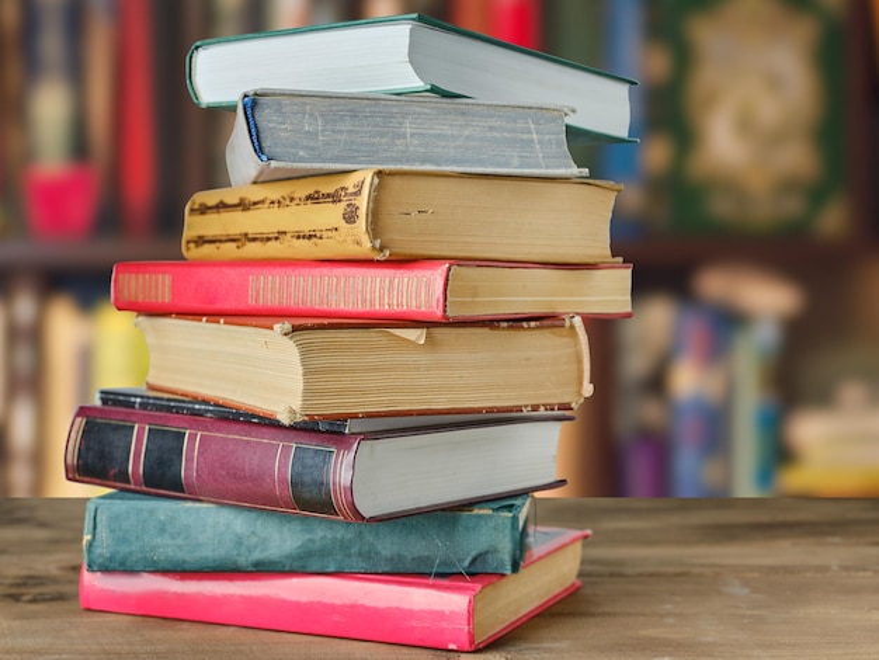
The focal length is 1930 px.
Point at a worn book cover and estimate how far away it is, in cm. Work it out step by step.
Location: (375, 289)
Endpoints: (110, 285), (628, 289)
Apparent size = √((628 - 110)² + (289 - 285)²) = 518 px
Real size ≈ 23.9 cm
Depth = focal length · real size / apparent size = 1930 · 23.9 / 518 = 89.0 cm
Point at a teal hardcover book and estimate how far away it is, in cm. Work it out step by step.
Location: (302, 538)
Endpoints: (83, 534), (525, 542)
Apparent size = √((525 - 83)² + (542 - 534)²) = 442 px
Real size ≈ 20.2 cm
Depth = focal length · real size / apparent size = 1930 · 20.2 / 442 = 88.2 cm
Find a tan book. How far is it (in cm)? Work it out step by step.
Location: (368, 367)
Endpoints: (149, 354), (587, 371)
Apparent size = √((587 - 149)² + (371 - 354)²) = 438 px
Real size ≈ 19.9 cm
Depth = focal length · real size / apparent size = 1930 · 19.9 / 438 = 87.7 cm
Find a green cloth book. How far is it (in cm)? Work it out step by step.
Location: (409, 69)
Endpoints: (190, 48), (628, 90)
Apparent size = √((628 - 190)² + (90 - 48)²) = 440 px
Real size ≈ 20.8 cm
Depth = focal length · real size / apparent size = 1930 · 20.8 / 440 = 91.2 cm
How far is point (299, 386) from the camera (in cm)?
84.1
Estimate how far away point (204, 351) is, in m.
0.925
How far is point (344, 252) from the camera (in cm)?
86.5
